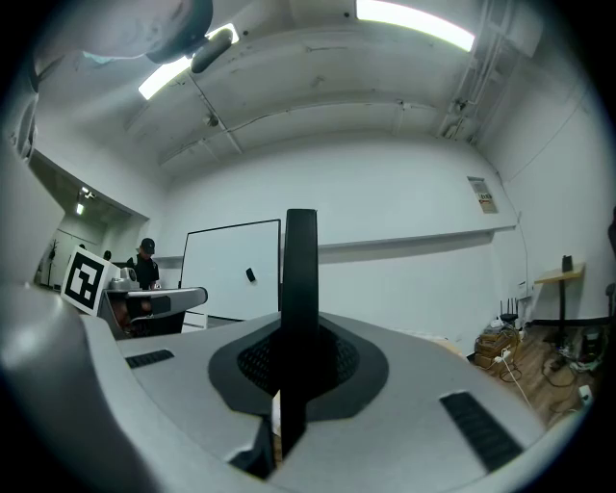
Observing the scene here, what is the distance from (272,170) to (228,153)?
0.808 meters

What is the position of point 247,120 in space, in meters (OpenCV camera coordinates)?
(-0.719, -1.445, 1.371)

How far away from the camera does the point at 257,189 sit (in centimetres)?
132.1

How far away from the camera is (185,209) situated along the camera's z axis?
4.559 ft

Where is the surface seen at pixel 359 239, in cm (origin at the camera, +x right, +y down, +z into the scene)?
(39.3, -1.8, 107.7)

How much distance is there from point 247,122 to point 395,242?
208.2cm

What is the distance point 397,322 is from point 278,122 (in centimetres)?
240.3

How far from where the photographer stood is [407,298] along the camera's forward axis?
3.391 ft

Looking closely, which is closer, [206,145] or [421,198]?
[421,198]

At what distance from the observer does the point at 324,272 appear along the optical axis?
1.181 meters

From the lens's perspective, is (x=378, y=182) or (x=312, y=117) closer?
(x=378, y=182)

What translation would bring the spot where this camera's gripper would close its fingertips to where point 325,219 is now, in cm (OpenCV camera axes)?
(15.0, -23.4, 104.7)

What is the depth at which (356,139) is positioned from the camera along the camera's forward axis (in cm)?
136.8

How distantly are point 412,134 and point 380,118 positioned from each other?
44.0 centimetres

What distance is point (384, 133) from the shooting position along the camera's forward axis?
1.359 meters

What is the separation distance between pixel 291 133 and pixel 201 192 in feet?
4.133

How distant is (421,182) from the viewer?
114.4 cm

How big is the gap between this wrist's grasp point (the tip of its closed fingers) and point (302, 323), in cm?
2.5

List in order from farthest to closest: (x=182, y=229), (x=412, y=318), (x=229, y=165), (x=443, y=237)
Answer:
(x=229, y=165) > (x=182, y=229) > (x=443, y=237) > (x=412, y=318)

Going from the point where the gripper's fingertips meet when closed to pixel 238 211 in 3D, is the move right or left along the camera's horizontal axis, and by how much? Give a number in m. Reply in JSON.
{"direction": "left", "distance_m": 0.650}

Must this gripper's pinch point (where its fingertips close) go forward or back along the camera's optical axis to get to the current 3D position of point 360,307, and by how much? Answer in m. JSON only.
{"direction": "forward", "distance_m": 0.965}

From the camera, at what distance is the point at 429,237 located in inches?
42.34

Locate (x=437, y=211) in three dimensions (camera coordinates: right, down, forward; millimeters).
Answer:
(1177, -275, 1053)

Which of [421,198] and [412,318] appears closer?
[412,318]

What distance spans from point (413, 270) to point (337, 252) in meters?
0.690

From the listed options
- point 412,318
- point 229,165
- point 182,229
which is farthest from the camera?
point 229,165

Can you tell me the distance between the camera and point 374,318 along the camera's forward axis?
1.033m
